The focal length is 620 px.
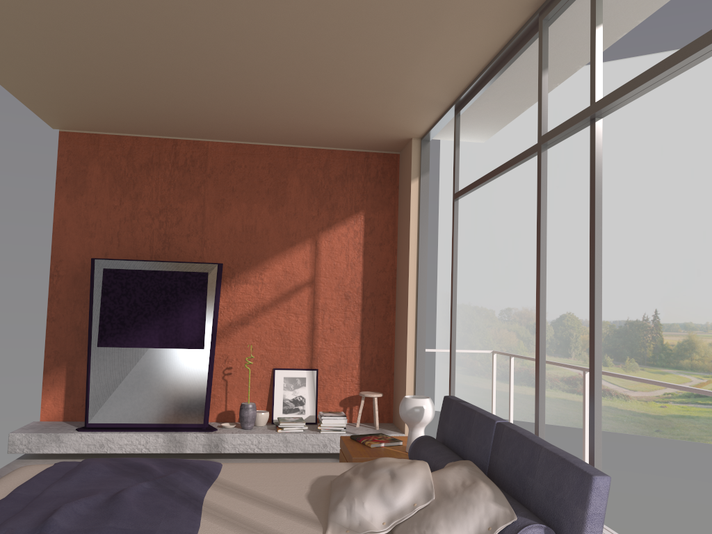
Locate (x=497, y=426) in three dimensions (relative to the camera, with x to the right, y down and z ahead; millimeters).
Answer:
(632, 713, 2754)

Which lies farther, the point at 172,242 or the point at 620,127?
the point at 620,127

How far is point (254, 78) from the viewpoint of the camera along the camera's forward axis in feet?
15.3

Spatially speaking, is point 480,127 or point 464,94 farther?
point 480,127

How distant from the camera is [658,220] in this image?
2029cm

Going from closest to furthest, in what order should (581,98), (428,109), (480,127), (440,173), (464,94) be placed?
1. (464,94)
2. (428,109)
3. (480,127)
4. (581,98)
5. (440,173)

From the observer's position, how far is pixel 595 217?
2.87 m

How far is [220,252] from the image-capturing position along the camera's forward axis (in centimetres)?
634

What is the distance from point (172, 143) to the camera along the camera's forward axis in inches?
250

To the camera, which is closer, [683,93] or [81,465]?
[81,465]

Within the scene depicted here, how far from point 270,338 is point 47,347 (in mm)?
2166

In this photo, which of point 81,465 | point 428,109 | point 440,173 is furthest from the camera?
point 440,173

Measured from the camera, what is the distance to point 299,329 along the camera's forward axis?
640cm

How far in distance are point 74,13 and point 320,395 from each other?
4138 mm

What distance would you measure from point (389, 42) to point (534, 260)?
19423 mm

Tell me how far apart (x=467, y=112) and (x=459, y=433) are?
10.0ft

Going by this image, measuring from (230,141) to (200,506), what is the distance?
4.48 m

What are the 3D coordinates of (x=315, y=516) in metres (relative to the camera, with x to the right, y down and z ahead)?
(-0.17, 1.05, 2.59)

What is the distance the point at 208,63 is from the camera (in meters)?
4.39

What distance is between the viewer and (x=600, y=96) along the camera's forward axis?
2910 mm

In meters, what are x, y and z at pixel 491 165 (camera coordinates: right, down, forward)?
(5.14, -3.84, 23.43)

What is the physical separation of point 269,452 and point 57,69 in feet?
12.0

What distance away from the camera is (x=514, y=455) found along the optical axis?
2.52 meters
